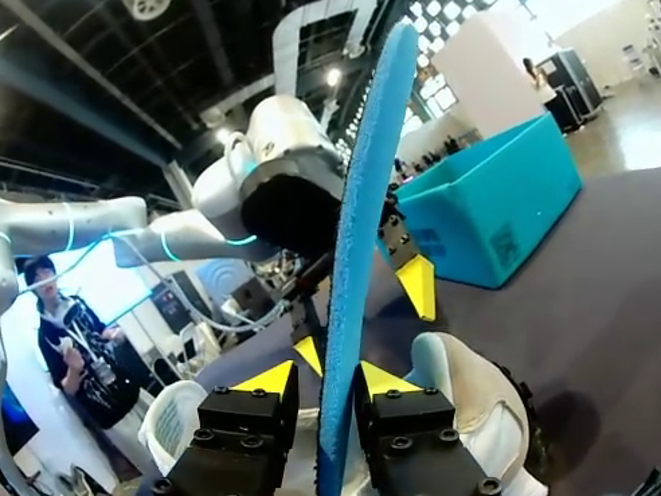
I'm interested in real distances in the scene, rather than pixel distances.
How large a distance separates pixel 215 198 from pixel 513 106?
5467 millimetres

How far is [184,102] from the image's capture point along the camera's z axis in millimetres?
4745

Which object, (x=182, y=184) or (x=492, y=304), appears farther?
(x=182, y=184)

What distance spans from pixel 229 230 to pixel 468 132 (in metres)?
6.338

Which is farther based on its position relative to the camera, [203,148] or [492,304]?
[203,148]

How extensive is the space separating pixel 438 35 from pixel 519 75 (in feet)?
6.501

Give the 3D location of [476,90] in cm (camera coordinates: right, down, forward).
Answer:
(278.7, -304.4, 430.4)

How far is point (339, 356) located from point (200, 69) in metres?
5.919

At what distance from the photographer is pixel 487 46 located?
3.467 meters

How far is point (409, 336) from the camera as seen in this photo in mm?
340

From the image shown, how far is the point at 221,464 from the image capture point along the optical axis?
54 mm

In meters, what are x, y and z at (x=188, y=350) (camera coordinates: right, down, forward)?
(-1.780, 1.267, 3.069)

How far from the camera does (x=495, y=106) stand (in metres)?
4.163

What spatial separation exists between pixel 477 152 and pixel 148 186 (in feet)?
23.949

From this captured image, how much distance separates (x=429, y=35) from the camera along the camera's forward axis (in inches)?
178.08

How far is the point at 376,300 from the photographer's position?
519 millimetres

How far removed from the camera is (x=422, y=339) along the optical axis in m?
0.118

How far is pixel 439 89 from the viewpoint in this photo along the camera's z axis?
17.175 feet

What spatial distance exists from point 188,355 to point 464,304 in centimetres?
351.6

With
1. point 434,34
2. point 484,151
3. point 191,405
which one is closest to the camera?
point 191,405

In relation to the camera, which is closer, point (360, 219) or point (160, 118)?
point (360, 219)

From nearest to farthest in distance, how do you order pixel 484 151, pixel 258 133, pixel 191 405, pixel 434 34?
pixel 191 405, pixel 258 133, pixel 484 151, pixel 434 34

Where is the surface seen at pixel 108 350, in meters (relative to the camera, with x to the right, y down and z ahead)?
(-1.273, 0.568, 1.169)
